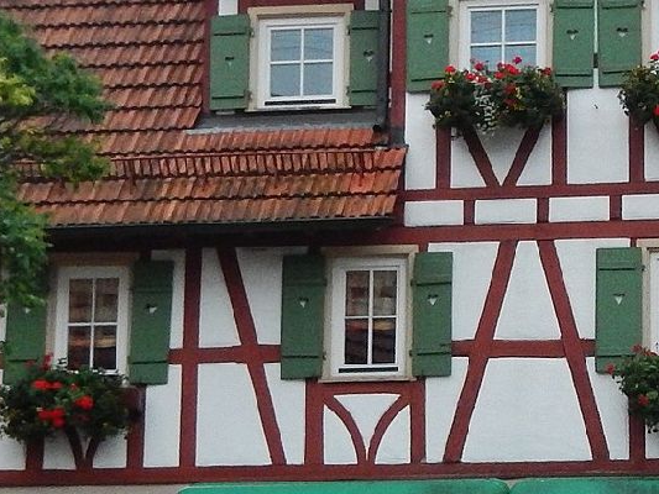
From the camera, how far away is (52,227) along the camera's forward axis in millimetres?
24130

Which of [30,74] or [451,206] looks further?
[451,206]

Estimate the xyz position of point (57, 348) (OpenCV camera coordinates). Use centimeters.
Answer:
(-186, 70, 2454)

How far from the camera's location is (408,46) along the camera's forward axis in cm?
2434

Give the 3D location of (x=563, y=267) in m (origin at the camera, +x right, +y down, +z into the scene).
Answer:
(1.57, 0.14, 23.82)

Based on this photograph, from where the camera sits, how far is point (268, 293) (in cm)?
2430

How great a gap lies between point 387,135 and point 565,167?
50.5 inches

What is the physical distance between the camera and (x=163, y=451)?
2426 centimetres

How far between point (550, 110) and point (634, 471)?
97.8 inches

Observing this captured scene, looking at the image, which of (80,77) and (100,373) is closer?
(80,77)

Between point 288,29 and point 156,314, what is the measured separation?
2.24 meters

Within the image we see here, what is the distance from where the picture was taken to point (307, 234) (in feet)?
79.4

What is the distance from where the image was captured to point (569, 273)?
2379cm

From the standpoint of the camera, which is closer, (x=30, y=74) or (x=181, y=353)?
(x=30, y=74)

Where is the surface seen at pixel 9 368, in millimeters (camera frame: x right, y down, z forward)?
(-2092, 798, 23489)

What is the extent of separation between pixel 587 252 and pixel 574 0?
1.75m

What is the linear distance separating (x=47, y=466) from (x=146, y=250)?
162 centimetres

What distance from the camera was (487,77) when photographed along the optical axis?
942 inches

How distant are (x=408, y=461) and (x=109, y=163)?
171 inches

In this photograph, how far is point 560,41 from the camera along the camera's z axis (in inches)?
948

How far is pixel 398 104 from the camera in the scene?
960 inches
